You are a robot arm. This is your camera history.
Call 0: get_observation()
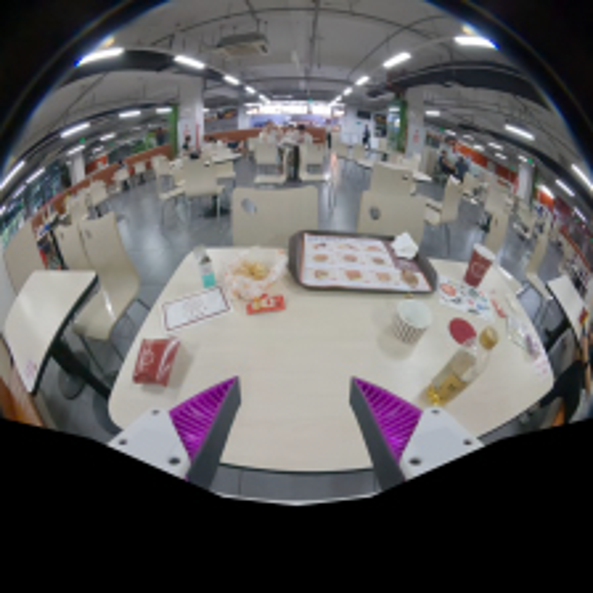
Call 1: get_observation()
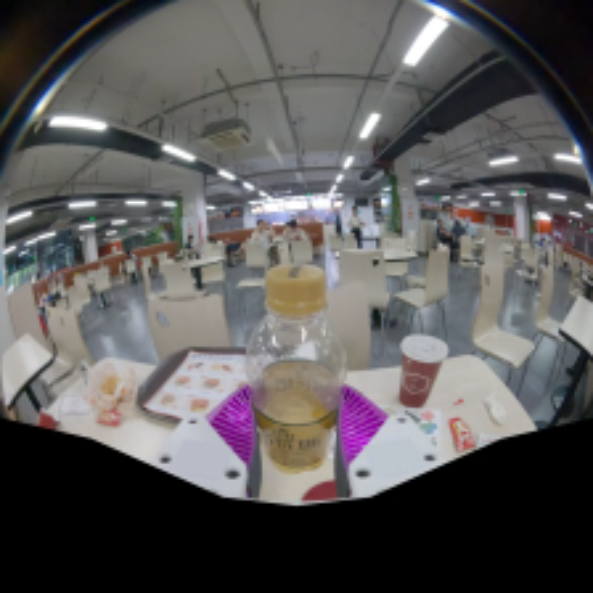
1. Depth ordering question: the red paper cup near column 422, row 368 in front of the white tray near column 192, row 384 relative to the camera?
yes
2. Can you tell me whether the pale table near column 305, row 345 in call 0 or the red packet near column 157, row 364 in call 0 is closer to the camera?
red packet
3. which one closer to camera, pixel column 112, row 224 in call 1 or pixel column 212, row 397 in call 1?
pixel column 212, row 397 in call 1
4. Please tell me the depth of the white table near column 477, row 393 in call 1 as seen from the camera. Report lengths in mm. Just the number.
338
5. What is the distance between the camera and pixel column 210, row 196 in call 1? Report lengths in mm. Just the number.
7149
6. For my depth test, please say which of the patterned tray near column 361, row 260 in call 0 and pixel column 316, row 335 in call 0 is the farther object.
patterned tray near column 361, row 260 in call 0
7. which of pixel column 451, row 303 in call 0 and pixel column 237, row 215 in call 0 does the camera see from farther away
pixel column 237, row 215 in call 0
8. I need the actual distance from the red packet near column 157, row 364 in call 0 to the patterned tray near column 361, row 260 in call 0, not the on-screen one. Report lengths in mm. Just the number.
561
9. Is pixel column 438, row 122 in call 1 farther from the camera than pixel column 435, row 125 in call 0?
no
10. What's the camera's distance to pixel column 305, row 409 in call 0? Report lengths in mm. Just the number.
333
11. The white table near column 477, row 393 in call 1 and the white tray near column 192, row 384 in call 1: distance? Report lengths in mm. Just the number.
640
